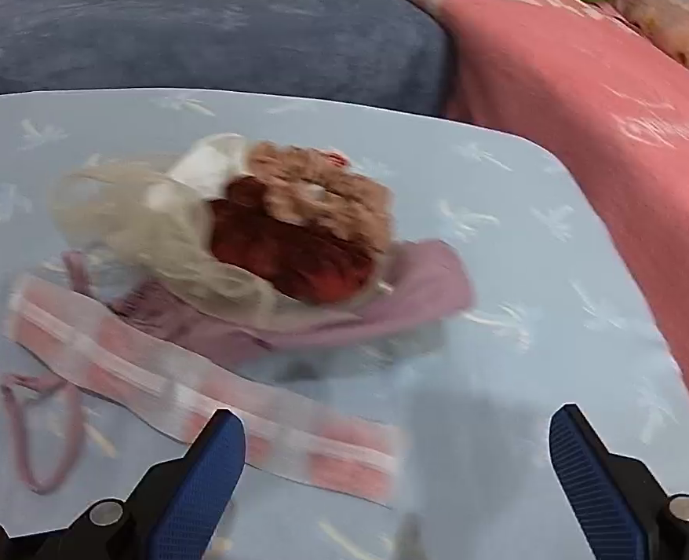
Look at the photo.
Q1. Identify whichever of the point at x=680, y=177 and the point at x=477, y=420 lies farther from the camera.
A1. The point at x=680, y=177 sits farther back.

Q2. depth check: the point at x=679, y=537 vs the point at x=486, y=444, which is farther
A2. The point at x=486, y=444 sits farther back.

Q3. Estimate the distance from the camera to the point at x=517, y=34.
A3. Somewhere near 54.9cm.

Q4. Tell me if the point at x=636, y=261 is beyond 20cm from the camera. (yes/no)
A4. yes

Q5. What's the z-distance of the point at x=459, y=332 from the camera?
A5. About 27.2cm.

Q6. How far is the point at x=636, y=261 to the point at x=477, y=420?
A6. Looks like 33.9cm.

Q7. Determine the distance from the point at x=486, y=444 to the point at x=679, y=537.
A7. Around 17.7cm, point to point.

